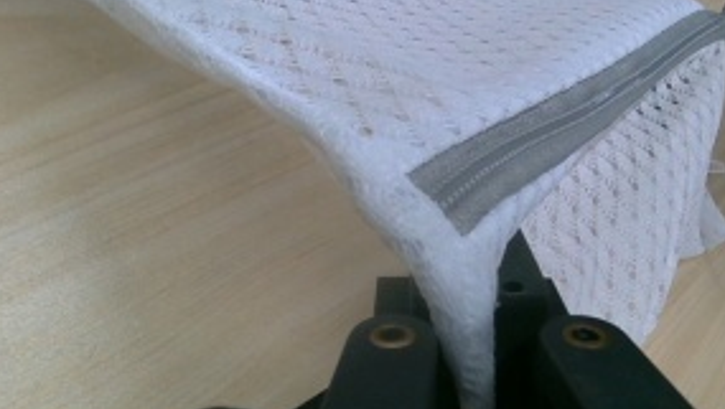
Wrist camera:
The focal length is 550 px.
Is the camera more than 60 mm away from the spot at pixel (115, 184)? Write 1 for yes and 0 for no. 1
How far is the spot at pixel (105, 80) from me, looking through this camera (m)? 0.161 m.
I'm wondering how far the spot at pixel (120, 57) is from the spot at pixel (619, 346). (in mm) 155 mm.
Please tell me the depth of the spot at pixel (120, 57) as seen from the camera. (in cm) 16.6 cm.
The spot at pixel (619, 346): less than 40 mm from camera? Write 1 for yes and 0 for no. 0
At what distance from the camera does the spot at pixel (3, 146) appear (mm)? 143 mm.
